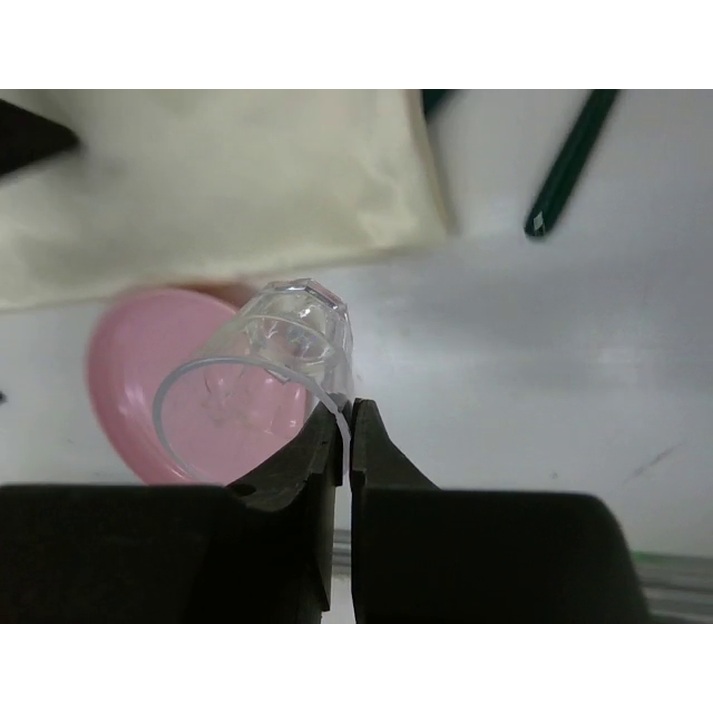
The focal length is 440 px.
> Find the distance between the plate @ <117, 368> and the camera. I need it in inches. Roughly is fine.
Approx. 13 inches
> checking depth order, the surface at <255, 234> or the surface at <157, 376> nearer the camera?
The surface at <255, 234>
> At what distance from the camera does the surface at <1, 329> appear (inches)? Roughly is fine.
Approx. 14 inches
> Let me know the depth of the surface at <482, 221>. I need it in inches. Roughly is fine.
Approx. 9 inches
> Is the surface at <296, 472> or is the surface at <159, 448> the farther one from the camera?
The surface at <159, 448>
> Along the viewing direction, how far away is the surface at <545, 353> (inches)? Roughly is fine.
Approx. 10 inches
